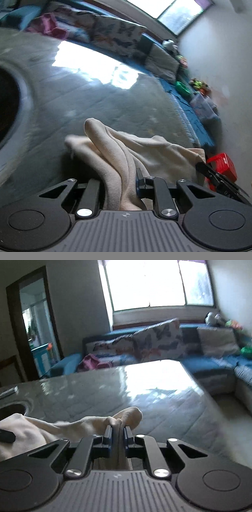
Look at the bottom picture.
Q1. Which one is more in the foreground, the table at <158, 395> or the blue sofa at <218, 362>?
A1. table

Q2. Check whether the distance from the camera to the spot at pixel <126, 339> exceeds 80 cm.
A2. yes

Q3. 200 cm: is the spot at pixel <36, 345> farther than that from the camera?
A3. yes

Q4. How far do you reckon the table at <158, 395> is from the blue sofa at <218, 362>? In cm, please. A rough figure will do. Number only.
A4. 142

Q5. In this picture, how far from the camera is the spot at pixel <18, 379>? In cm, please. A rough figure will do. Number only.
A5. 221

